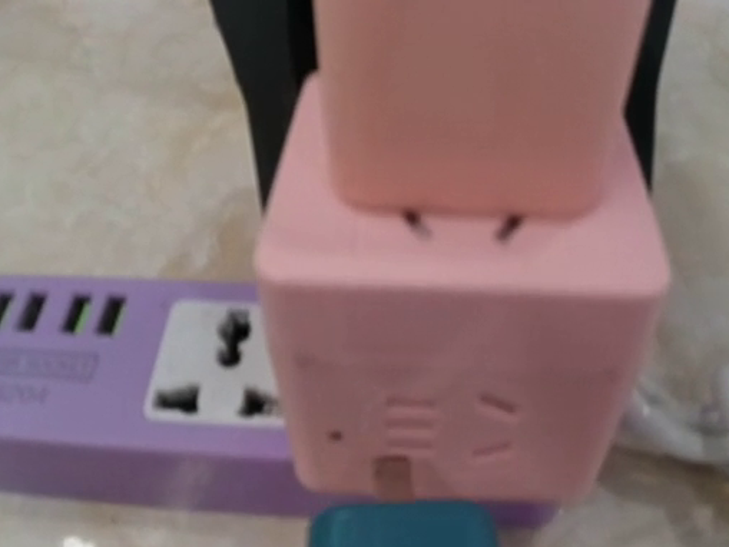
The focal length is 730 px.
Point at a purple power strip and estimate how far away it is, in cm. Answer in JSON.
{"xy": [46, 418], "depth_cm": 15.3}
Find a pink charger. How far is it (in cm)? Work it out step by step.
Pixel: (471, 350)
Edge pixels: (258, 276), (654, 328)
Apparent size = √((654 - 258)² + (328 - 276)²) = 399 px
True size ≈ 5.6 cm
Depth = focal length × true size / apparent size = 730 × 5.6 / 399 = 10.2 cm
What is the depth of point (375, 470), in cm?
12.4
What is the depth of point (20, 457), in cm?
15.6
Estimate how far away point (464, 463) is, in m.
0.124
